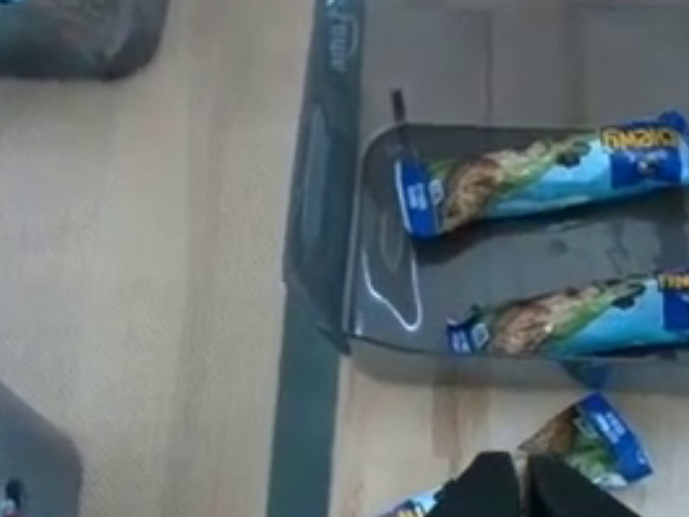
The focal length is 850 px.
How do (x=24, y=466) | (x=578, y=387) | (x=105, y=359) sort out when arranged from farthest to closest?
(x=105, y=359) → (x=578, y=387) → (x=24, y=466)

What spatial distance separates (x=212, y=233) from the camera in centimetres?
38.6

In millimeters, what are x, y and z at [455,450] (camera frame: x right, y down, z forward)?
(45, 77, 332)

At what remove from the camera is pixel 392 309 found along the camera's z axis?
356 millimetres

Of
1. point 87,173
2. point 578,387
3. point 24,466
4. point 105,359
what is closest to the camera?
point 24,466

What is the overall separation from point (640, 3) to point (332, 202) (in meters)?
0.148

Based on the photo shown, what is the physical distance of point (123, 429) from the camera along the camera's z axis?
0.355 m

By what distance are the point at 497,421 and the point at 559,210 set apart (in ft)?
0.318

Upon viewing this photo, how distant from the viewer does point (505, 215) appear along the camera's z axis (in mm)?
360

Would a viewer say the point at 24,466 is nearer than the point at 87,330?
Yes

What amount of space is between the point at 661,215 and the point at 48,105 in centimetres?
28.8

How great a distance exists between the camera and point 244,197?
39.1 cm

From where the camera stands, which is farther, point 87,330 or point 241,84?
point 241,84

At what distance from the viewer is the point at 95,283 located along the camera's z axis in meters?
0.384

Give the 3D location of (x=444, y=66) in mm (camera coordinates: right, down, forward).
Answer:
(45, -83, 377)

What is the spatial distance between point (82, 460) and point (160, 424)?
3.4cm

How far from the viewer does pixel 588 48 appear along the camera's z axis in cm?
35.8

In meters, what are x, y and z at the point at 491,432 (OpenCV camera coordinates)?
(0.059, 0.070, 0.332)

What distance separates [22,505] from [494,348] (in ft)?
0.581

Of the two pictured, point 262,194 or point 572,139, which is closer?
point 572,139

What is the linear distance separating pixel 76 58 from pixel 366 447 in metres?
0.224

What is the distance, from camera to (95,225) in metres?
0.395

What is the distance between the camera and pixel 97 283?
383 millimetres
